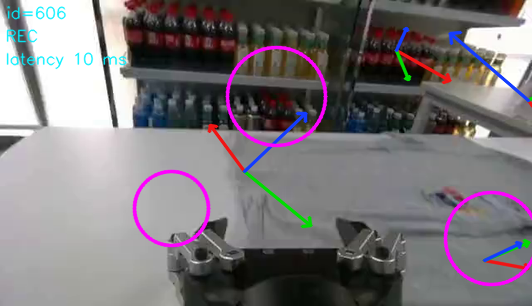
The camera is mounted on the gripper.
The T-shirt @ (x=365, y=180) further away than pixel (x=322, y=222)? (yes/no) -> yes
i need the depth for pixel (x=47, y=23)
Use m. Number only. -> 1.515
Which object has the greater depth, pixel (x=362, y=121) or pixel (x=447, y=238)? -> pixel (x=362, y=121)
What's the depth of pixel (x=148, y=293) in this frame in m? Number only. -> 0.219
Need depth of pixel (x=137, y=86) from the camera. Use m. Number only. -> 1.410
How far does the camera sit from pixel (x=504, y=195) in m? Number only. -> 0.411
